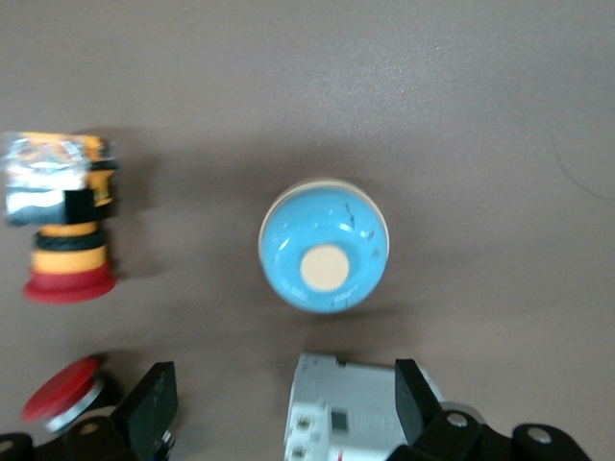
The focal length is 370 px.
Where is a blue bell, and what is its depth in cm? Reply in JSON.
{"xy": [324, 247], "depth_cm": 15.7}
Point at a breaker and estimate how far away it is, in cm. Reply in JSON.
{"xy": [350, 408], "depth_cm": 17.3}
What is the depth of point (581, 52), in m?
0.17
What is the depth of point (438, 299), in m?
0.20
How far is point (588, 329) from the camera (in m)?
0.20
